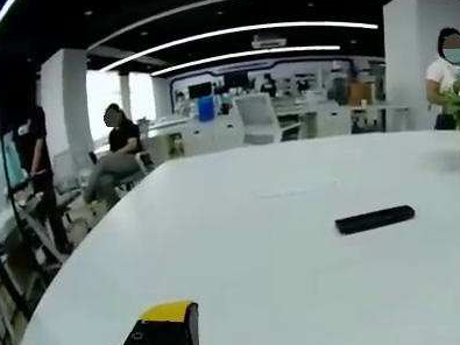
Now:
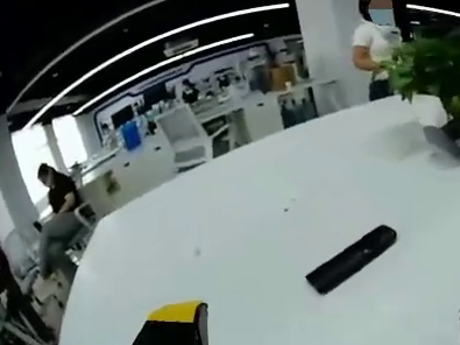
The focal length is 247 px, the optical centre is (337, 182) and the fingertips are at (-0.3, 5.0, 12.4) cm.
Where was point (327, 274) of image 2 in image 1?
[352, 223]
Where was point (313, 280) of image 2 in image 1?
[340, 224]
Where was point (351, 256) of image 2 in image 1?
[374, 217]
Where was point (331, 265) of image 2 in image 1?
[357, 218]
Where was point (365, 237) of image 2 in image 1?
[390, 209]
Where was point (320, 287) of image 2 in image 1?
[344, 229]
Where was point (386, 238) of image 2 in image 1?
[405, 213]
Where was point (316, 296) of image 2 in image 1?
[338, 236]
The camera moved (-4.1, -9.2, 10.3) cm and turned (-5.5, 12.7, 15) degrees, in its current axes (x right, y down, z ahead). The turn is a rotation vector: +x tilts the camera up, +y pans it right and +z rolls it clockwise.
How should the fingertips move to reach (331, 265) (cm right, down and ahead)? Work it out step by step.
In image 1: (357, 218)
Lens distortion: small
Without the rotation = (357, 218) rotated by (5.5, -12.7, -15) degrees = (308, 195)
Disparity in y = 195 − 265 = -70 px
Pixels from centre = 195 − 182 = 13 px
Depth = (focal length × move down − pixels from centre × move ahead) / disparity = (247 × (-9.2) − 13 × 10.3) / (-70) = (-2272.4 − 133.9) / (-70) = -2406.3 / (-70) = 34.4 cm
Right of the camera ≈ -0.9 cm
Down from the camera ≈ 11.9 cm
From the fingertips = (right, down, depth) − fingertips = (-0.9, 11.9, 34.4) − (-0.3, 5.0, 12.4) = (-0.6, 6.9, 22.0) cm
Between the fingers? no
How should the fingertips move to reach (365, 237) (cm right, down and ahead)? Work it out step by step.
In image 1: (390, 209)
Lens distortion: small
Without the rotation = (390, 209) rotated by (5.5, -12.7, -15) degrees = (337, 178)
Disparity in y = 178 − 237 = -59 px
Pixels from centre = 178 − 182 = -4 px
Depth = (focal length × move down − pixels from centre × move ahead) / disparity = (247 × (-9.2) − (-4) × 10.3) / (-59) = (-2272.4 − (-41.2)) / (-59) = -2231.2 / (-59) = 37.8 cm
Right of the camera = (x − centre x) × depth / focal length = (365 − 337) × 37.8 / 247 = 4.3 cm
Down from the camera = (y − centre y) × depth / focal length = (237 − 182) × 37.8 / 247 = 8.4 cm
From the fingertips = (right, down, depth) − fingertips = (4.3, 8.4, 37.8) − (-0.3, 5.0, 12.4) = (4.6, 3.4, 25.4) cm
Between the fingers? no
